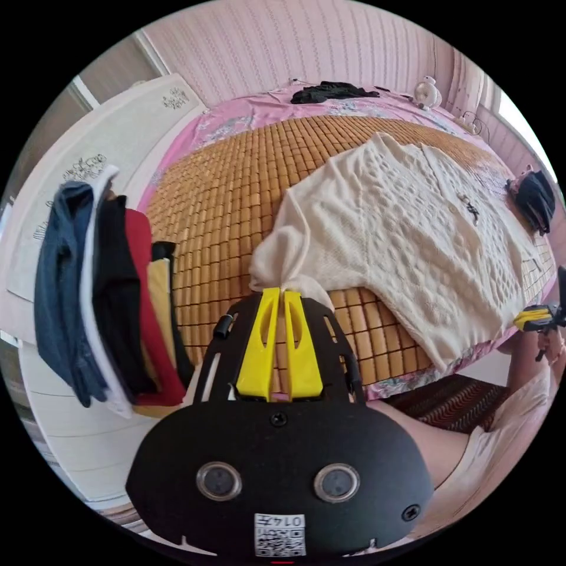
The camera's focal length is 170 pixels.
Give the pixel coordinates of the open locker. I don't see the open locker anywhere in the frame.
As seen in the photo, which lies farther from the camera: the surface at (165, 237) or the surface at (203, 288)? the surface at (165, 237)
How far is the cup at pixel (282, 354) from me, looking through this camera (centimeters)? I'd need a view that shows the cup, and this one doesn't.
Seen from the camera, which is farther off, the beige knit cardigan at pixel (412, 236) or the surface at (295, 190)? the surface at (295, 190)
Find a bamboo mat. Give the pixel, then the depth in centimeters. (236, 194), 38.2 cm
